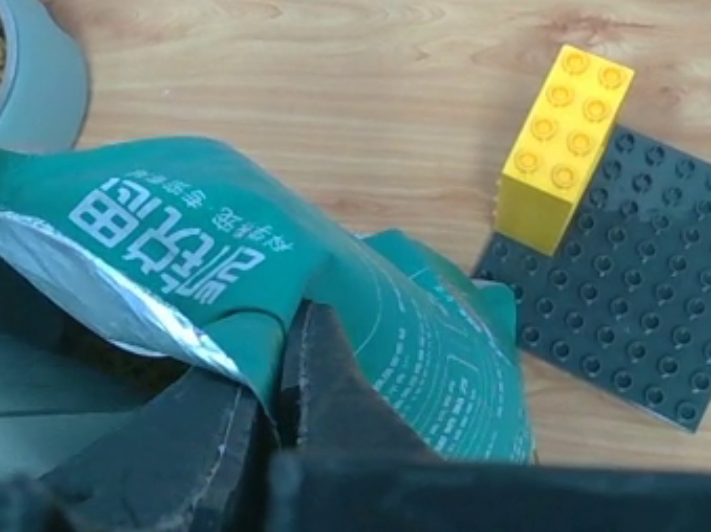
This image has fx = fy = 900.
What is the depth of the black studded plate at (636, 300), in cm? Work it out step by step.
Actual size ≈ 12.7 cm
Opposite edges: (575, 374), (676, 150)
Size in the image = √((676 - 575)² + (374 - 150)²) = 246 px
Depth = focal length · actual size / size in the image = 900 · 12.7 / 246 = 46.5 cm
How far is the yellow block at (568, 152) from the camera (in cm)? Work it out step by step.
Actual size ≈ 3.3 cm
Opposite edges: (522, 131), (596, 165)
Size in the image = √((596 - 522)² + (165 - 131)²) = 81 px
Depth = focal length · actual size / size in the image = 900 · 3.3 / 81 = 36.7 cm
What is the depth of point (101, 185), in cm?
14.0
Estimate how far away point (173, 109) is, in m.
0.527
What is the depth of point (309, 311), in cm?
13.5
